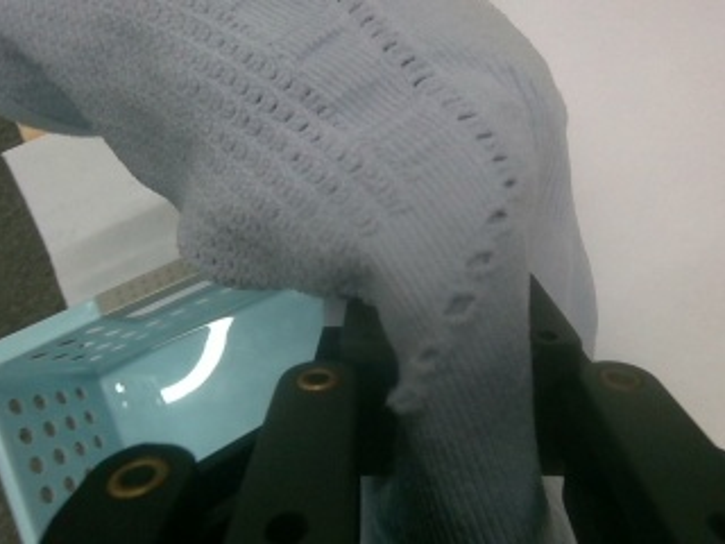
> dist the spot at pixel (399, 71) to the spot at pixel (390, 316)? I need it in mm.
41 mm
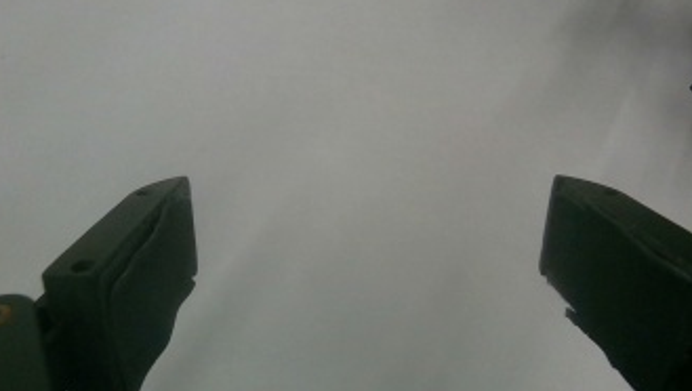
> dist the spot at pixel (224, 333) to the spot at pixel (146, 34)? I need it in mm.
126 mm
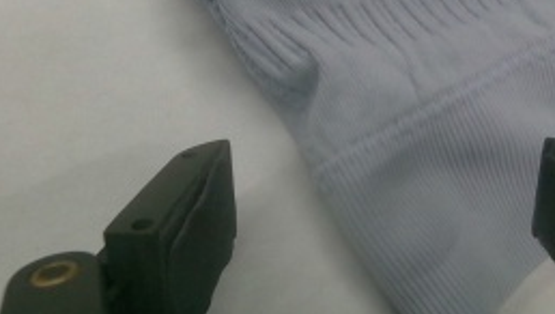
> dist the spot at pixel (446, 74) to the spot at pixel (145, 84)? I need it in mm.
84 mm
